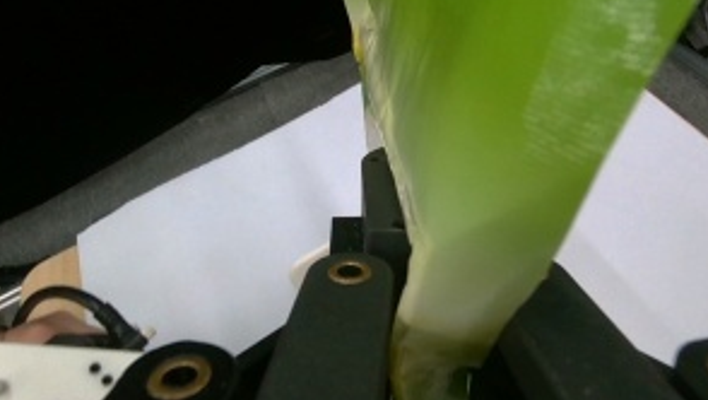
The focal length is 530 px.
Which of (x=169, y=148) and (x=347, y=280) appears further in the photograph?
(x=169, y=148)

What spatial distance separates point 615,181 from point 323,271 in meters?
0.366

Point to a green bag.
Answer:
[506, 90]

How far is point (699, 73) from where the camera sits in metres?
1.225

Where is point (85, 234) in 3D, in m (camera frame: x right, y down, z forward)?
(-0.246, 0.032, 0.493)

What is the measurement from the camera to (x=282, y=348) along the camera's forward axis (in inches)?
2.47

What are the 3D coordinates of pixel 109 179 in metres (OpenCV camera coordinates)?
(-0.666, -0.058, 1.456)

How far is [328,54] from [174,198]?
944mm

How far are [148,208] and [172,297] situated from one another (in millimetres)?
100

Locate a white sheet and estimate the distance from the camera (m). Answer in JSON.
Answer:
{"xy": [229, 234], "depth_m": 0.454}

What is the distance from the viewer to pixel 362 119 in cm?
48.1

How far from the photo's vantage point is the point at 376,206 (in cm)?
9.6

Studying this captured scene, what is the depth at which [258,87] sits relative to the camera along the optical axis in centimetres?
150.5

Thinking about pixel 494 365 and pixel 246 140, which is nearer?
pixel 494 365

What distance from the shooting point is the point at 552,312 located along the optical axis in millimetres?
68

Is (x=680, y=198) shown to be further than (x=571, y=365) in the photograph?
Yes

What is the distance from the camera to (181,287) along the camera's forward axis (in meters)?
0.440

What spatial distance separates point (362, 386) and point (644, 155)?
0.400m

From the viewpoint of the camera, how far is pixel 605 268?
35.2 cm
